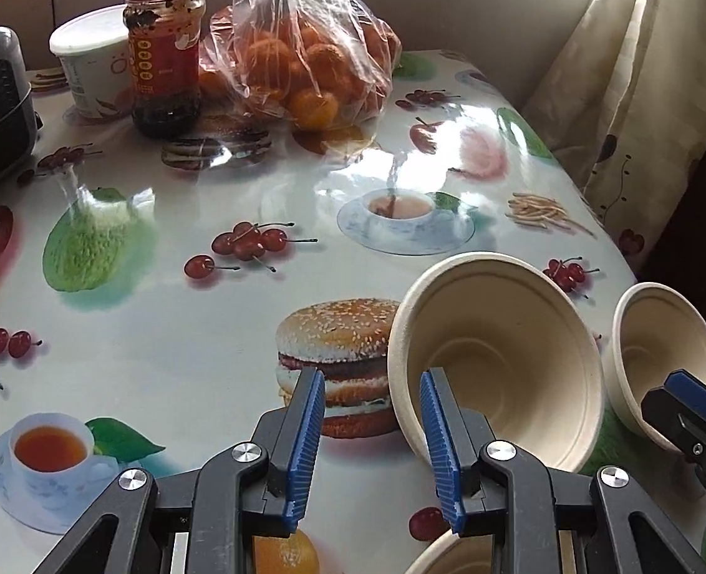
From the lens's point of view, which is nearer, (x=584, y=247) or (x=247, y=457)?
(x=247, y=457)

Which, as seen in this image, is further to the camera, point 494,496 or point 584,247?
point 584,247

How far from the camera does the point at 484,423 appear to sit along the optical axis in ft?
0.30

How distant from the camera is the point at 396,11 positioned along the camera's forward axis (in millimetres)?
452

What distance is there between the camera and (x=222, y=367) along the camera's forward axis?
7.67 inches

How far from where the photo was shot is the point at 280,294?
0.23 meters

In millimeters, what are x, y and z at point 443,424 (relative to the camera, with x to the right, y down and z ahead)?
(23, 35, 91)

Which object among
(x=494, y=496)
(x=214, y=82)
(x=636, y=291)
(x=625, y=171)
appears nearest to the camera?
(x=494, y=496)

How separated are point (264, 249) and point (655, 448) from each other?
0.33m

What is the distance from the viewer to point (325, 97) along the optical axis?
0.966 feet

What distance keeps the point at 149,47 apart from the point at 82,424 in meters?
0.25

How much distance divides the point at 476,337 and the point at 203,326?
0.16m

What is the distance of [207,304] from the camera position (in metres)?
0.21

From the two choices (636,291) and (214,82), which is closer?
(636,291)

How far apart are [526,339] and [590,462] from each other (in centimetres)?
10.2

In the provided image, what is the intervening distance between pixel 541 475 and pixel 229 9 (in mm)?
433

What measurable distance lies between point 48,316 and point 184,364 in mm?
100

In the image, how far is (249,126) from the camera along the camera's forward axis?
30.8 cm

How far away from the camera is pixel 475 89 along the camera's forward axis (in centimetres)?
41.8

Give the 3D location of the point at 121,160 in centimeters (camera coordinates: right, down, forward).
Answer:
(-19.0, -10.2, 25.9)

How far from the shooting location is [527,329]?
21.4 cm

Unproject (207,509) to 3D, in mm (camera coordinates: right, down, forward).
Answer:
(-28, 42, 60)

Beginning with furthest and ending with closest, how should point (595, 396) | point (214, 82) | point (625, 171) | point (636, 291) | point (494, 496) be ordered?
point (625, 171), point (214, 82), point (636, 291), point (595, 396), point (494, 496)
